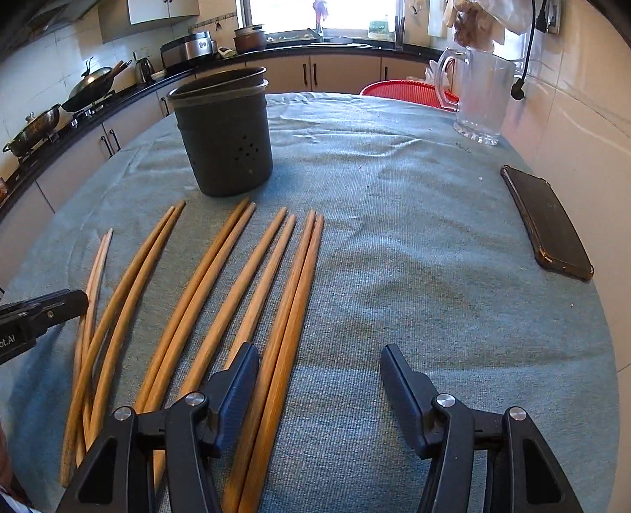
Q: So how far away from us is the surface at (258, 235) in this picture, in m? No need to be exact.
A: 0.18 m
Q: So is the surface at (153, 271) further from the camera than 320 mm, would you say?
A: no
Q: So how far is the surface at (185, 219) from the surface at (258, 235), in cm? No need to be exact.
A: 7 cm
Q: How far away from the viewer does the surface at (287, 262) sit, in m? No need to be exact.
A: 0.16 m
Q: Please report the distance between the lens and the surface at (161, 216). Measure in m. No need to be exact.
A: 0.21 m
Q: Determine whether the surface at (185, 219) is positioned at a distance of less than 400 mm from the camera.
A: yes
